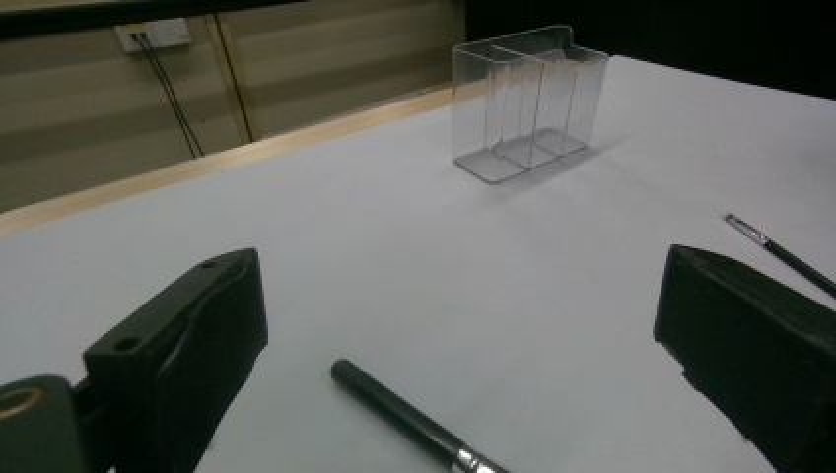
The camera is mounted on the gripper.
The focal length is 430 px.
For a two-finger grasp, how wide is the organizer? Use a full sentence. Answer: From the image, the width of the organizer is estimated at 13 cm.
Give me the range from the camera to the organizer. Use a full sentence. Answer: In camera coordinates, the organizer has a depth of 32 cm.
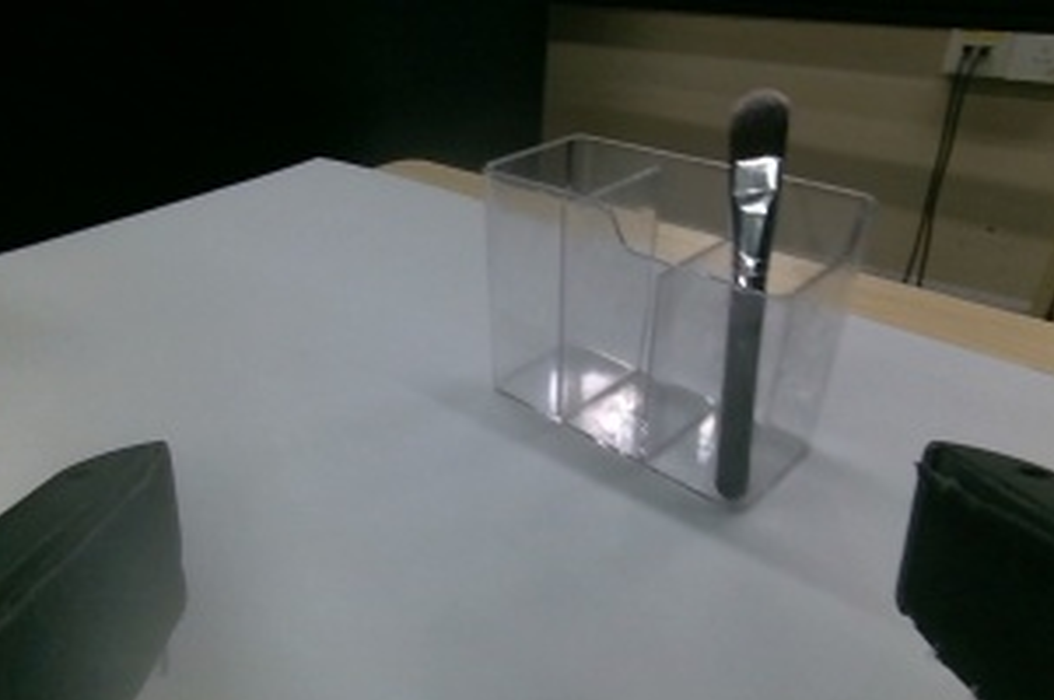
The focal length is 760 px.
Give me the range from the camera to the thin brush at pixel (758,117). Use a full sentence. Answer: In camera coordinates, the thin brush at pixel (758,117) has a depth of 26 cm.
